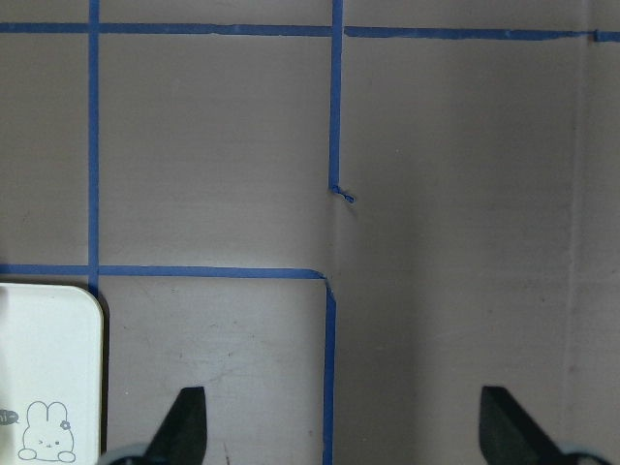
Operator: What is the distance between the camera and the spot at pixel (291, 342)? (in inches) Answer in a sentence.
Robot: Seen from the camera, the spot at pixel (291, 342) lies at a depth of 17.9 inches.
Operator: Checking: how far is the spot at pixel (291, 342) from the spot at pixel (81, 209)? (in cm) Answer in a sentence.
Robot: The segment joining the spot at pixel (291, 342) and the spot at pixel (81, 209) has a length of 24.8 centimetres.
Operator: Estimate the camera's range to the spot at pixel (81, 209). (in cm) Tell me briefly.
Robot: The spot at pixel (81, 209) sits 44.9 centimetres from the camera.
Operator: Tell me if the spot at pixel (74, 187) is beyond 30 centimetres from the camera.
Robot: yes
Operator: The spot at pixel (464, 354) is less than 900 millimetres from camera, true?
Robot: yes
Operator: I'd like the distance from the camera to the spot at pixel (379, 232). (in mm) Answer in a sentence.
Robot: Along the camera's viewing axis, the spot at pixel (379, 232) is 448 millimetres out.
